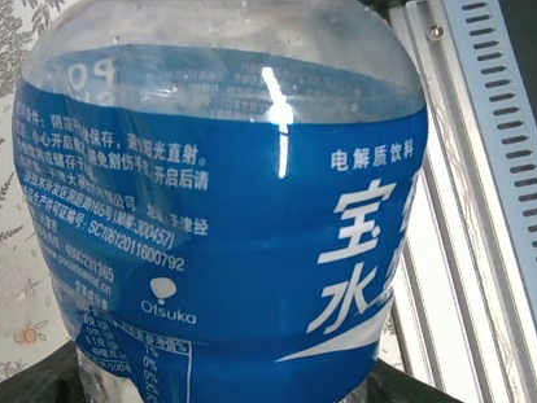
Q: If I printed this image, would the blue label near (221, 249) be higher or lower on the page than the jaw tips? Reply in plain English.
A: The blue label near (221, 249) is higher in the image.
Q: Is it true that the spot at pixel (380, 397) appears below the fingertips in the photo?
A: Yep.
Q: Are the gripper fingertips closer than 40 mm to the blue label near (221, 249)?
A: Nope.
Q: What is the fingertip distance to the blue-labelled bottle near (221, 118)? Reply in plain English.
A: 100 mm.
